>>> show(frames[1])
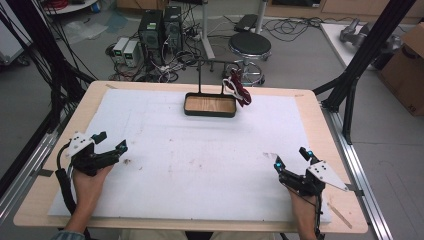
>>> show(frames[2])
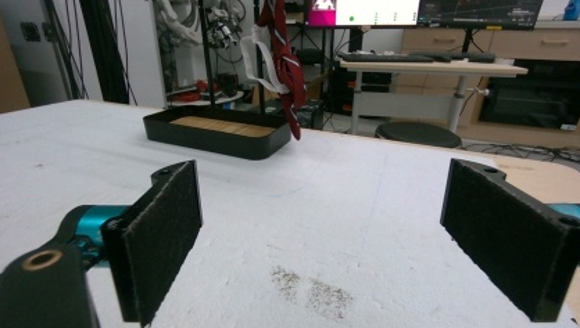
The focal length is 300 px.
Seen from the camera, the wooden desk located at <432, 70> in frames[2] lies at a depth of 1.35 metres.
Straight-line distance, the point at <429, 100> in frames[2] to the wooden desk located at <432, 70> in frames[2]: 0.51 metres.
